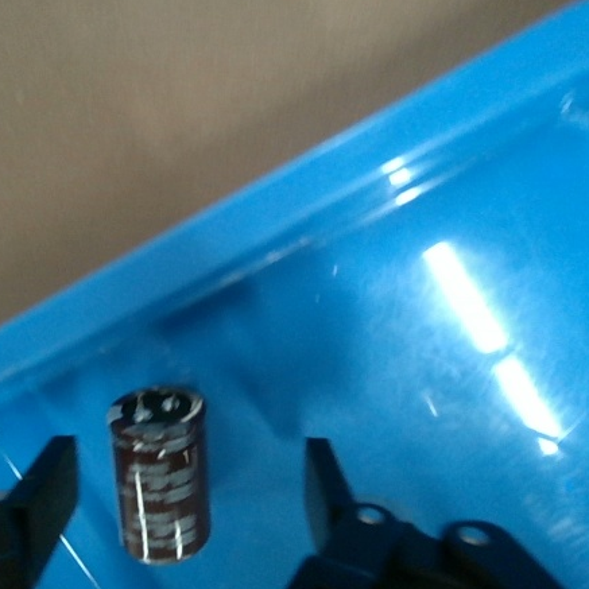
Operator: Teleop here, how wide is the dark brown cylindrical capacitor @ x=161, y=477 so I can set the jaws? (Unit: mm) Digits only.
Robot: 24
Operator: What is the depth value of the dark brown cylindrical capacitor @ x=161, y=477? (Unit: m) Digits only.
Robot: 0.14
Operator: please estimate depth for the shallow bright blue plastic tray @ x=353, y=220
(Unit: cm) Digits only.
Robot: 15
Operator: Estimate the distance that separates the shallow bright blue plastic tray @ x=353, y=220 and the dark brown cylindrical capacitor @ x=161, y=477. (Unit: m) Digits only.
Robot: 0.09
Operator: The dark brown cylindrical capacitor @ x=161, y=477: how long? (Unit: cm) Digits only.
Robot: 5
